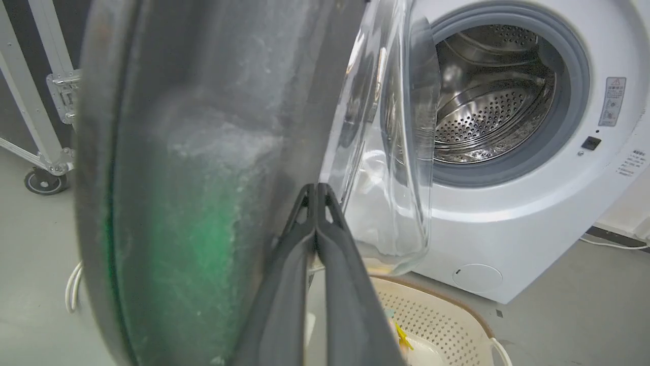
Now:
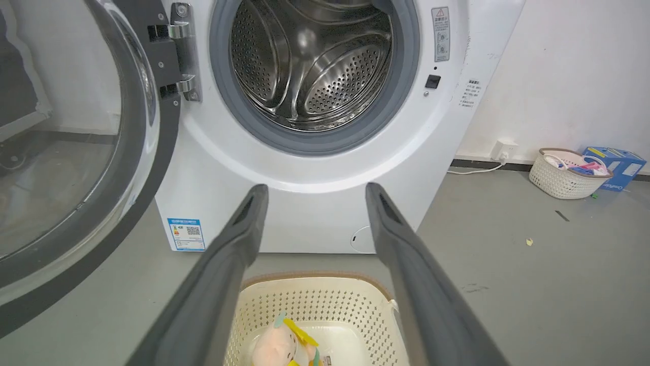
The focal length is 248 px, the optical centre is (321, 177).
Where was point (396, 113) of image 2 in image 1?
[541, 164]
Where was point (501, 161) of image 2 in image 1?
[647, 242]
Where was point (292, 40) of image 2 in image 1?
[441, 74]
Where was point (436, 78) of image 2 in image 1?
[596, 141]
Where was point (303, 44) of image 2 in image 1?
[448, 79]
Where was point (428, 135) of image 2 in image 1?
[572, 194]
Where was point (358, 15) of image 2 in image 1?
[513, 59]
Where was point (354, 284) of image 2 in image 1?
[455, 311]
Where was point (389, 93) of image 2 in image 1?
[539, 144]
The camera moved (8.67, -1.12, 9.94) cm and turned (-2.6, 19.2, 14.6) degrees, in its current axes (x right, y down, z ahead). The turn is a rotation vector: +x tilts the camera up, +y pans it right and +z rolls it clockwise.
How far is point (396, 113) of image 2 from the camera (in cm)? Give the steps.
In image 1: (541, 164)
Lens distortion: too large to triangulate
Depth by eye ≈ 46.3 cm
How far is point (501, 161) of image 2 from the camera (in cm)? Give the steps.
In image 1: (647, 242)
Lens distortion: too large to triangulate
Depth by eye ≈ 115.6 cm
